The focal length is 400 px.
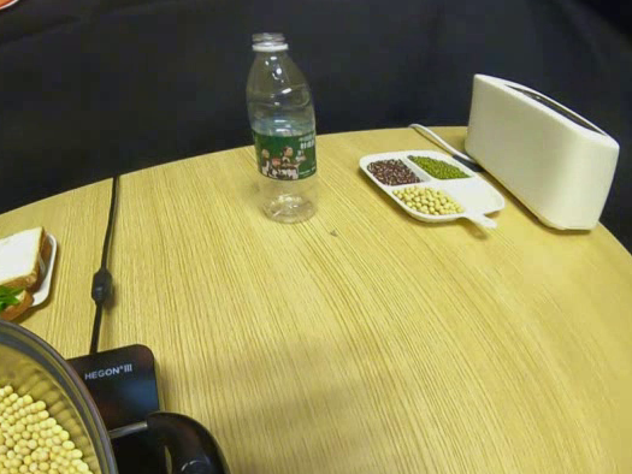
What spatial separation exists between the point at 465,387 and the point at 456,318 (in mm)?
73

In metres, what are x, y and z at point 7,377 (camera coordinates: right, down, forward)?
(-0.160, 0.081, 0.143)

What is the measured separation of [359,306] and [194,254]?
0.171 meters

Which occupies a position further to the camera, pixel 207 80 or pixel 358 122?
pixel 358 122

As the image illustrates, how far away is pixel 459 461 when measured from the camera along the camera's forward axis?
208mm

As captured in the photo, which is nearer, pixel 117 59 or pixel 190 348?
pixel 190 348

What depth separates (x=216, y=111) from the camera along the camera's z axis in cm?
57.5

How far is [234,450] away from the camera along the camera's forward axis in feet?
0.675

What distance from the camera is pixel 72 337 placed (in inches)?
10.58

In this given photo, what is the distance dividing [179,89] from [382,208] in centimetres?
34.8

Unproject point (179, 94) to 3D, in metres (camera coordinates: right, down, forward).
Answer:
(-0.179, -0.255, 0.533)

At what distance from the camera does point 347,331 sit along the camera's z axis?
298 millimetres

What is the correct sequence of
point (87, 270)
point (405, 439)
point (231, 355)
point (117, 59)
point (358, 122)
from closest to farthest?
point (405, 439)
point (231, 355)
point (87, 270)
point (117, 59)
point (358, 122)

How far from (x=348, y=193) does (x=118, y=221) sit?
0.927 ft

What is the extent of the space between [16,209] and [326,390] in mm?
556

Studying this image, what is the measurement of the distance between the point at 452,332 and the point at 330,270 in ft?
0.417

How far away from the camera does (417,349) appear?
28.6cm

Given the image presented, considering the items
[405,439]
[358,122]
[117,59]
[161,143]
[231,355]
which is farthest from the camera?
[358,122]

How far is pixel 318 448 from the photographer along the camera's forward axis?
0.699 ft

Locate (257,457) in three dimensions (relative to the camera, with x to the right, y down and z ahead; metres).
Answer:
(-0.027, 0.154, 0.203)

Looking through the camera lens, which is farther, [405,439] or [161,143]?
[161,143]

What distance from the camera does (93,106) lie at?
0.480 metres

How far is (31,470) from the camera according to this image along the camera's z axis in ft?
0.359
